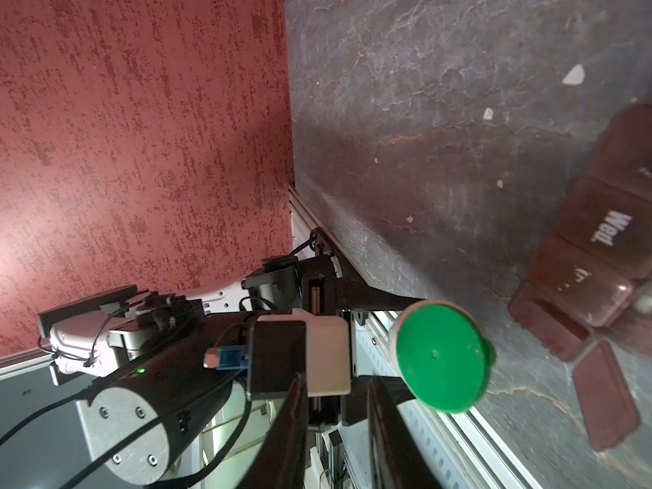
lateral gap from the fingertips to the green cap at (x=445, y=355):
right: 4.7 cm
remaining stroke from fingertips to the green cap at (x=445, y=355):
1.9 cm
